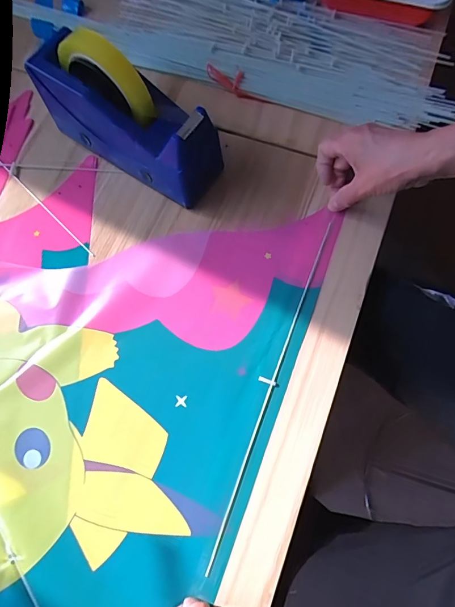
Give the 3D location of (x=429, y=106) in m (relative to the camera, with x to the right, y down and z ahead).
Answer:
(0.241, -0.235, 0.463)

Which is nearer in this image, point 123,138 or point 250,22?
point 123,138

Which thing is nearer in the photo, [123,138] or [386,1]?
[123,138]

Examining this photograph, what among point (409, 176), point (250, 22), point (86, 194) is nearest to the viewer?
point (409, 176)

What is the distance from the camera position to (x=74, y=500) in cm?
35.7

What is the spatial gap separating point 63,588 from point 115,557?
1.89 inches

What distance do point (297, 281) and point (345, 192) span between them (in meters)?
0.103

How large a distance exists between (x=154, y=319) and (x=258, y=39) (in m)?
0.391

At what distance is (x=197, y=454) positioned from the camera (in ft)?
1.201

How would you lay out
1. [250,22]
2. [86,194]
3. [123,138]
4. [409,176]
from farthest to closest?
1. [250,22]
2. [86,194]
3. [123,138]
4. [409,176]

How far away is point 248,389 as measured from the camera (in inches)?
15.00

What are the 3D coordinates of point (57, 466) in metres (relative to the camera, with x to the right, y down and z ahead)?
(-0.160, 0.153, 0.365)

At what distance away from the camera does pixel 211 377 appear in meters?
0.385

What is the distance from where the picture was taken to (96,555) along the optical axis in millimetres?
342

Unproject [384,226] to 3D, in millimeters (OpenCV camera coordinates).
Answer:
(168, -82, 416)

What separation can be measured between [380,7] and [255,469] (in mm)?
571

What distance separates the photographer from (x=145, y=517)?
13.73 inches

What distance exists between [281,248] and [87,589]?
1.196 ft

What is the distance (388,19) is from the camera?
50.6cm

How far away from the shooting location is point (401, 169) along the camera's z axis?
1.094 feet

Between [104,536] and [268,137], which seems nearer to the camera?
[104,536]

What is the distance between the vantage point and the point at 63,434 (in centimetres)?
37.4
